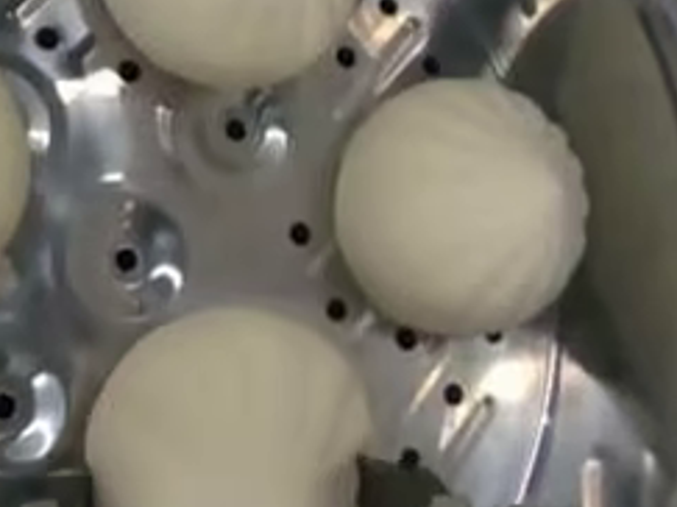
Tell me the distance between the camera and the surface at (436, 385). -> roughly 27.9 centimeters
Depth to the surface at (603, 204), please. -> roughly 27.7 centimeters
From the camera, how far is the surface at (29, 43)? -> roughly 24.5 centimeters
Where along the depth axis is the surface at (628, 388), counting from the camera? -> roughly 27.3 centimeters
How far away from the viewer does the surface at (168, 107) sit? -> roughly 25.9 centimeters
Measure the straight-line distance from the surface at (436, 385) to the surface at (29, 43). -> roughly 15.3 centimeters
